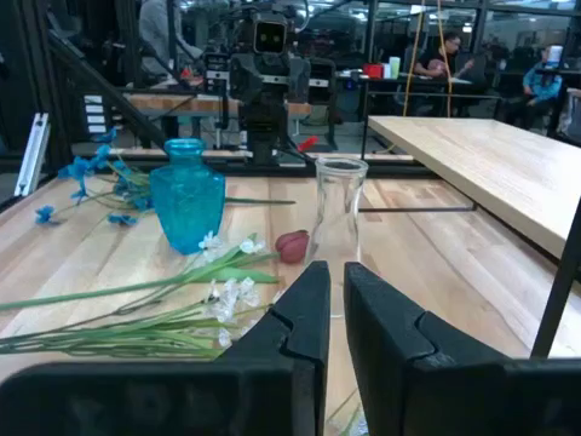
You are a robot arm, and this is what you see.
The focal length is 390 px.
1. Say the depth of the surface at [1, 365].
It's 12.1 in away.
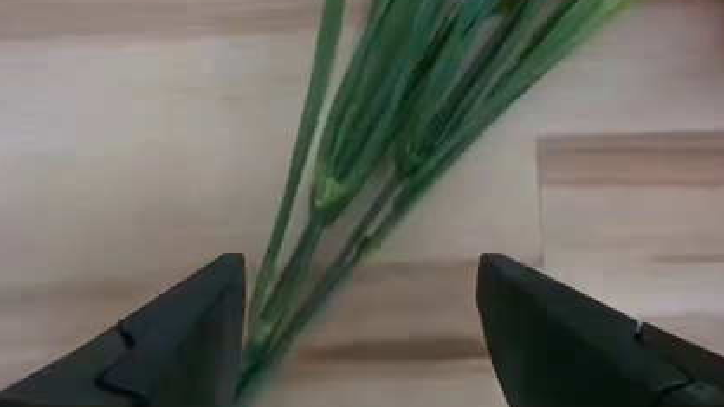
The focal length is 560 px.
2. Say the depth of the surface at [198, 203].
It's 4.8 in away.
